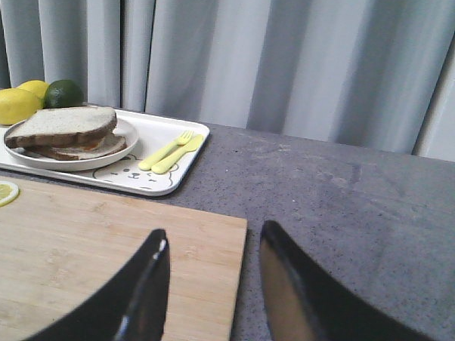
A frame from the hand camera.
The side-to-side move that centers the gripper on the tray near x=121, y=175 is 5.3 inches to the left.
